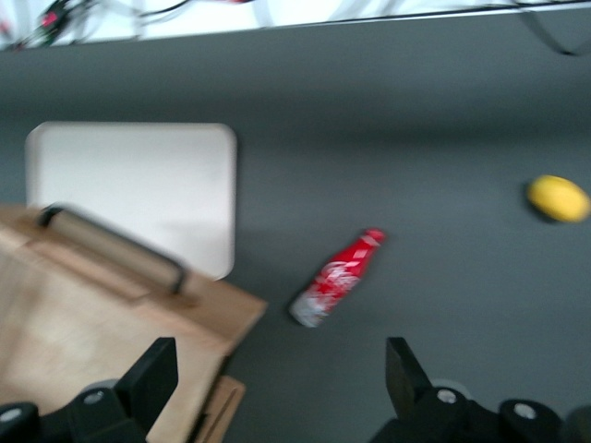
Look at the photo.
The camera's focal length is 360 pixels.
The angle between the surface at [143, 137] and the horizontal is 0°.
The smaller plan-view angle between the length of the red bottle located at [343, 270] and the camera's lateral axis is 50°.
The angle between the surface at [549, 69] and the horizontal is 0°.
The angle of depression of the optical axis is 83°.
